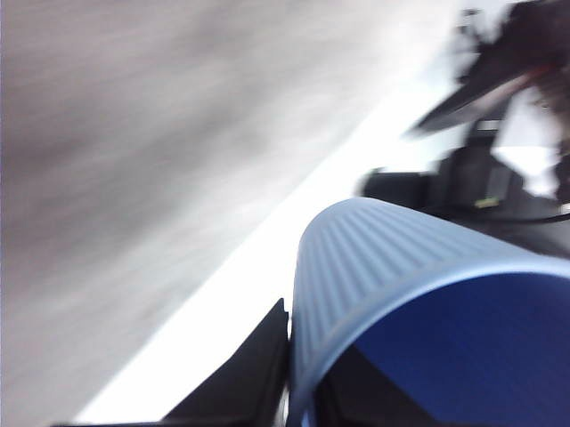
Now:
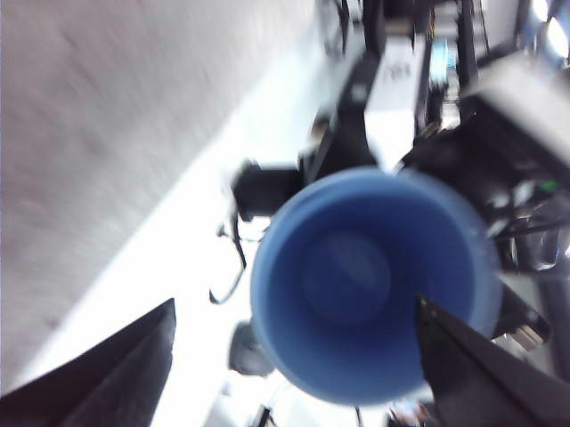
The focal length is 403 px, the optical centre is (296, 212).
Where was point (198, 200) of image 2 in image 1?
[321, 200]
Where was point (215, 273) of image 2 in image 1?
hidden
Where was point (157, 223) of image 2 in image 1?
[283, 216]
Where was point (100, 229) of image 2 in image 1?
[236, 213]
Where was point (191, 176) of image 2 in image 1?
[317, 176]
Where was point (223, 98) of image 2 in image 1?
[351, 104]
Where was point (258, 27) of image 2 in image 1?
[389, 38]
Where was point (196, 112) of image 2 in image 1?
[325, 115]
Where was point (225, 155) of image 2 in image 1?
[349, 160]
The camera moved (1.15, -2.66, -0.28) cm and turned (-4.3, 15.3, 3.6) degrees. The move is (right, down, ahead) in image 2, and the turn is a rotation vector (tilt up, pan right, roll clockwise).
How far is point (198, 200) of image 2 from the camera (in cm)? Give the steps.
Same point in image 1: (321, 200)
Lens distortion: small
Corrected for the turn = (321, 200) rotated by (4.3, -15.3, -3.6) degrees = (210, 171)
Disparity in y = 171 - 200 = -29 px
Pixels from centre = 171 - 212 = -41 px
Depth = (focal length * move down - pixels from centre * move ahead) / disparity = (403 * (-2.66) - (-41) * (-0.28)) / (-29) = (-1071.98 - 11.48) / (-29) = -1083.46 / (-29) = 37.4 cm
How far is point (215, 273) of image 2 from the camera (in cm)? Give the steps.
Same point in image 1: hidden, so can't triangulate
Estimated depth ≈ 40.6 cm
